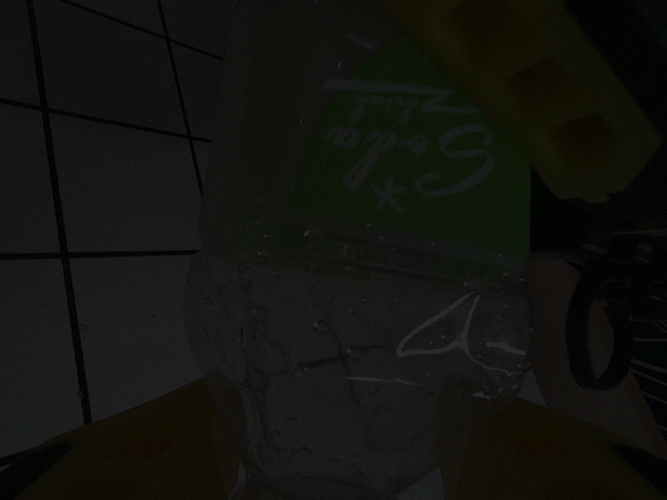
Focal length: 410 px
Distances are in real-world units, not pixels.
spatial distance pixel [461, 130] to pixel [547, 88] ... 14 mm.
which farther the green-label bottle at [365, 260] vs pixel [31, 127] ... Pixel [31, 127].
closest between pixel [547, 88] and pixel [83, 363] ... Pixel [547, 88].
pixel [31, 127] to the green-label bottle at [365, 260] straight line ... 282 mm.
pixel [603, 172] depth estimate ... 65 mm.
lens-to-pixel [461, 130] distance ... 62 mm.
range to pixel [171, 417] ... 73 mm.
